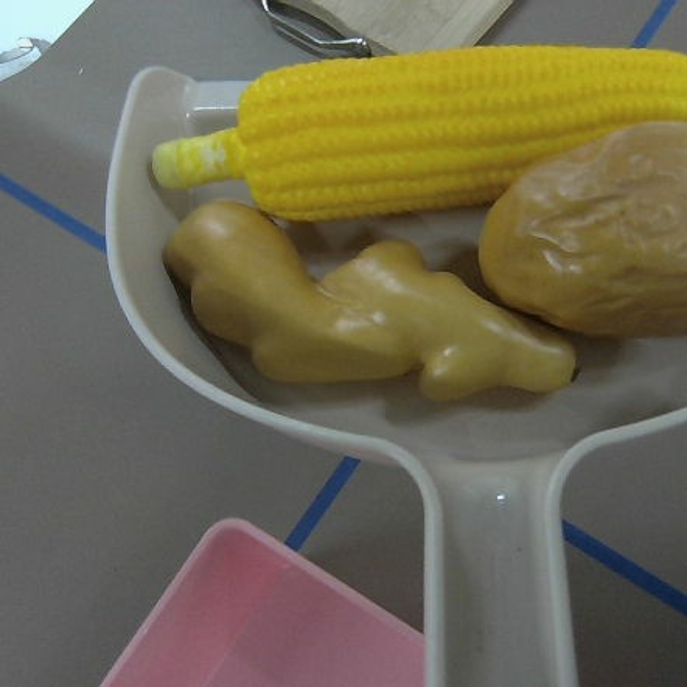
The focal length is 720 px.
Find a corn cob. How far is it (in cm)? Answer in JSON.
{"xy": [421, 131], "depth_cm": 20.6}
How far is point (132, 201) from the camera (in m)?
0.204
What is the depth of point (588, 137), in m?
0.206
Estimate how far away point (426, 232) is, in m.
0.223
